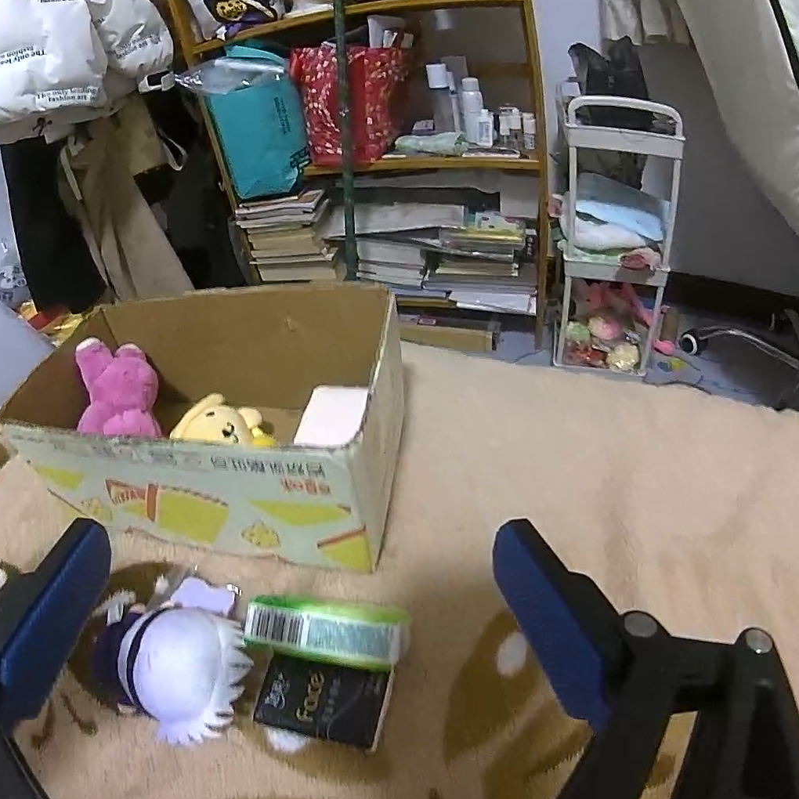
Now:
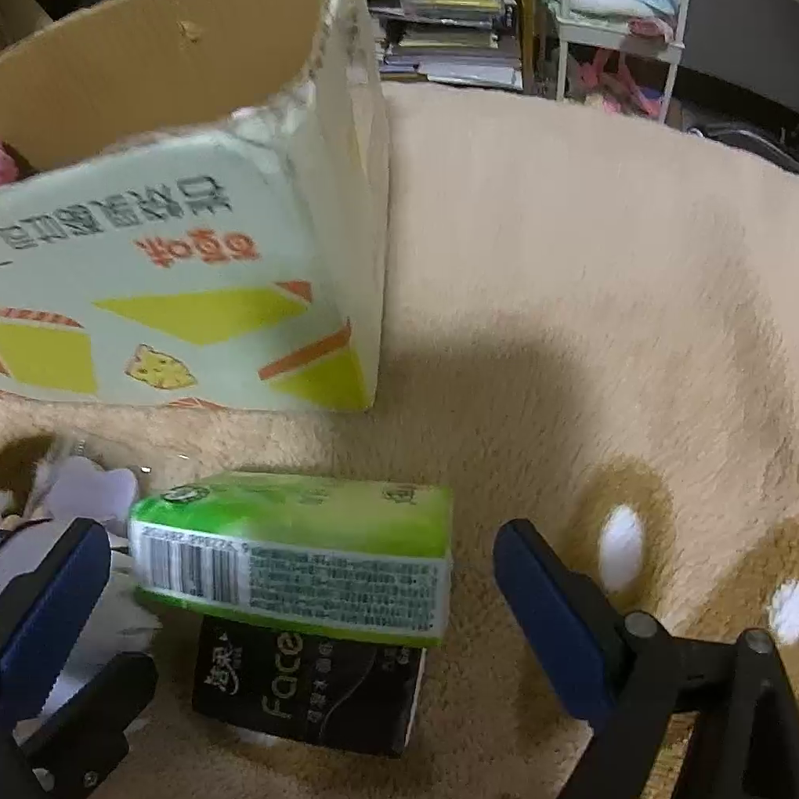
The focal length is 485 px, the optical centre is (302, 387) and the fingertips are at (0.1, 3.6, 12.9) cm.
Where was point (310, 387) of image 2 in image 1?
[342, 556]
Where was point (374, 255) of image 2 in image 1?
[384, 489]
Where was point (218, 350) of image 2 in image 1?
[299, 530]
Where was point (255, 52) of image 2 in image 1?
[329, 346]
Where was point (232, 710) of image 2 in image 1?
[278, 718]
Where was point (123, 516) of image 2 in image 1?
[228, 611]
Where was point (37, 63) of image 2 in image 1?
[179, 311]
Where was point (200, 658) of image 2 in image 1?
[263, 689]
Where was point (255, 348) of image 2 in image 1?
[318, 532]
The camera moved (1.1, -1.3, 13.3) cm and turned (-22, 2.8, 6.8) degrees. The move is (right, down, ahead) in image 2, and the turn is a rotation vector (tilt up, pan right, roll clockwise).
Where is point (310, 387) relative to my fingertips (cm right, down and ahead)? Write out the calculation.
In image 1: (342, 556)
Lens distortion: too large to triangulate
Depth by eye: about 14.4 cm
Right of the camera = (x - centre x) * depth / focal length = (310 - 302) * 14.4 / 485 = 0.2 cm
Down from the camera = (y - centre y) * depth / focal length = (387 - 387) * 14.4 / 485 = 0.0 cm
From the fingertips = (right, down, depth) - fingertips = (0.2, 0.0, 14.4) - (0.1, 3.6, 12.9) = (0.1, -3.6, 1.5) cm
Would the fingertips close on that exact spot? no
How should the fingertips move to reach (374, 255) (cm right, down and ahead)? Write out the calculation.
In image 1: (384, 489)
Lens distortion: too large to triangulate
Depth by eye: about 14.5 cm
Right of the camera: about 2.2 cm
Down from the camera: about -4.1 cm
From the fingertips = (right, down, depth) - fingertips = (2.2, -4.1, 14.5) - (0.1, 3.6, 12.9) = (2.1, -7.7, 1.6) cm
Would the fingertips close on that exact spot? no
